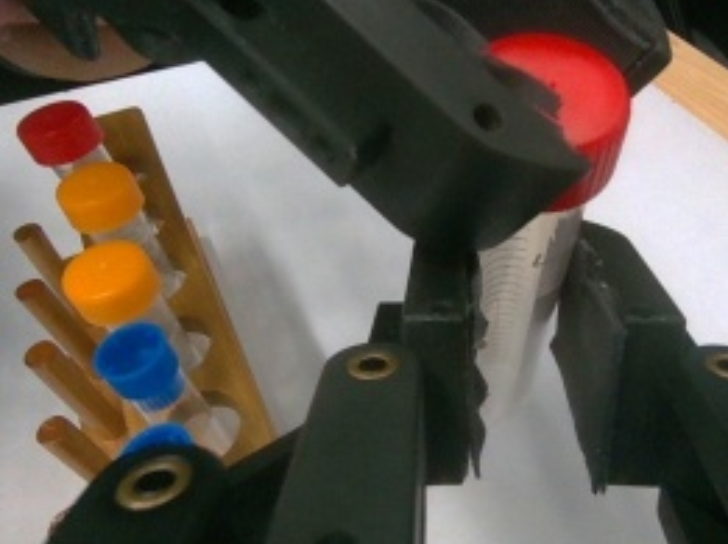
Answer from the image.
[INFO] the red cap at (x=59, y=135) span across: 2 cm.
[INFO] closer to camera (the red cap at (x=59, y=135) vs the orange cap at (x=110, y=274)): The orange cap.
